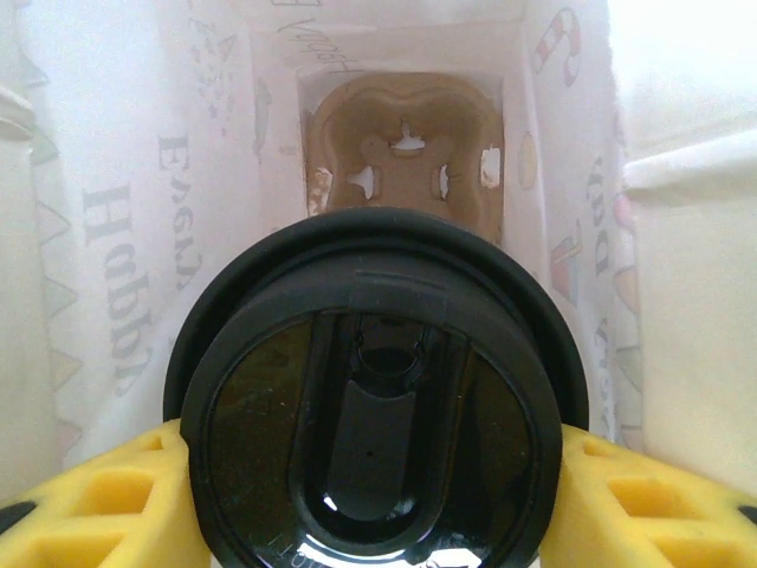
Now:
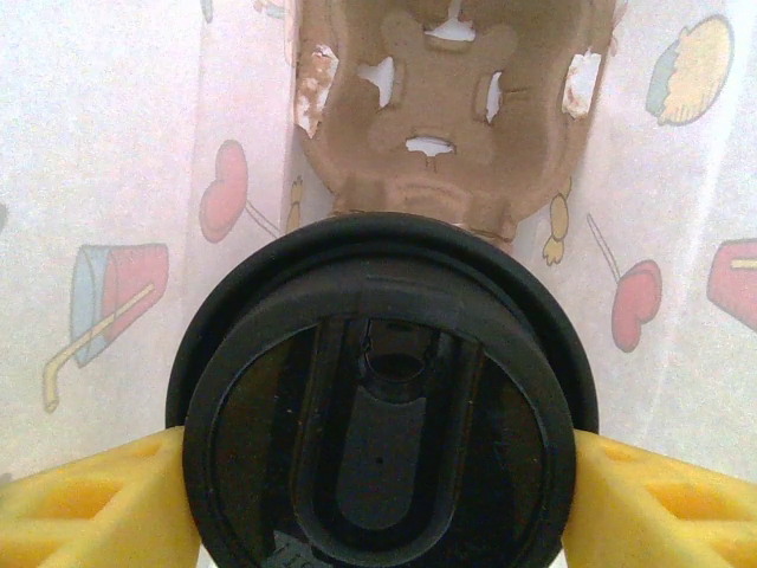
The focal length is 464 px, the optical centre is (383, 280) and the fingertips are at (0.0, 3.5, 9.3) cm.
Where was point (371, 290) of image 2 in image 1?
[362, 285]
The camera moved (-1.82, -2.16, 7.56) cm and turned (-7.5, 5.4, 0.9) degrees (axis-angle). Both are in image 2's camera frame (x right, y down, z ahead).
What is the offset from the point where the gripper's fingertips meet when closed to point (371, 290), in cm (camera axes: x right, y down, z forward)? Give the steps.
Same point in image 1: (362, 285)
Lens distortion: small
Without the rotation = (362, 285) rotated by (7.5, -5.4, -0.9) degrees = (317, 224)
Shift in y = 224 - 290 = -66 px
Pixels from centre = 224 - 280 = -56 px
Depth = (focal length × move down - pixels from centre × move ahead) / shift = (464 × (-2.16) - (-56) × 7.56) / (-66) = (-1002.24 - (-423.36)) / (-66) = -578.88 / (-66) = 8.8 cm
Right of the camera = (x - centre x) × depth / focal length = (371 - 383) × 8.8 / 464 = -0.2 cm
Down from the camera = (y - centre y) × depth / focal length = (290 - 280) × 8.8 / 464 = 0.2 cm
From the fingertips = (right, down, depth) - fingertips = (-0.2, 0.2, 8.8) - (0.0, 3.5, 9.3) = (-0.2, -3.3, -0.5) cm
Would closing now pinch that exact spot? no
